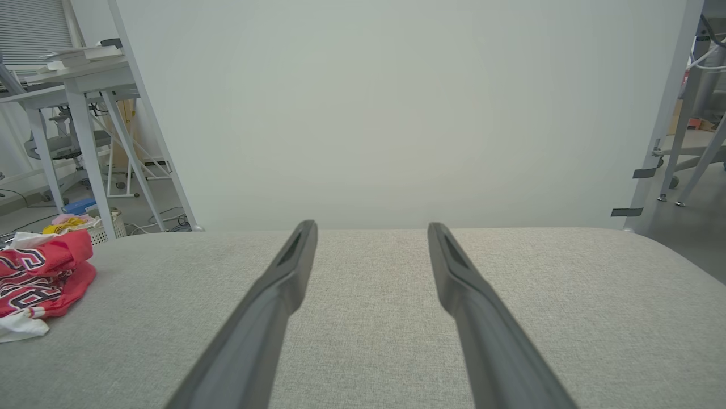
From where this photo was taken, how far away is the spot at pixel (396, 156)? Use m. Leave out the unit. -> 0.662
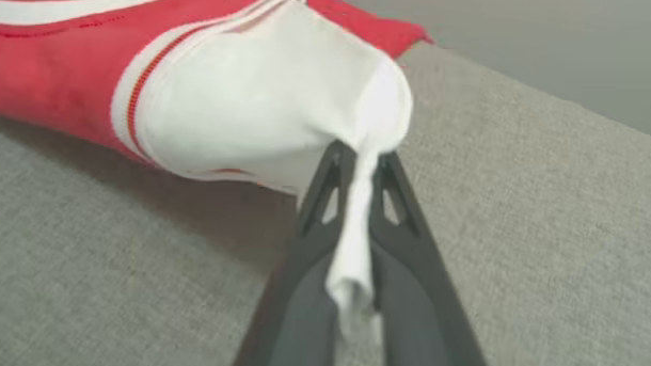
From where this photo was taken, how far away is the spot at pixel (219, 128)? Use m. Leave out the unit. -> 0.134
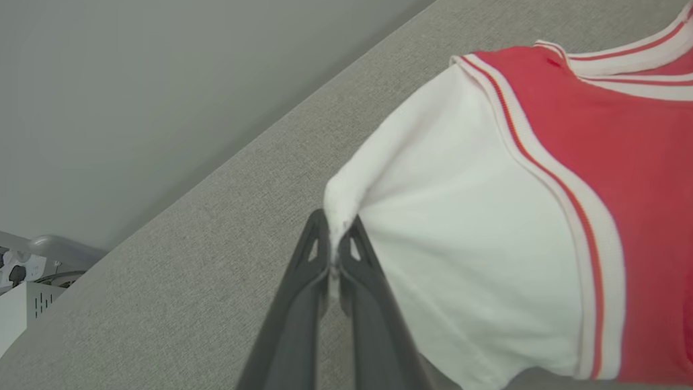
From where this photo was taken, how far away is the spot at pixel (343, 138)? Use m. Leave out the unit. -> 0.270
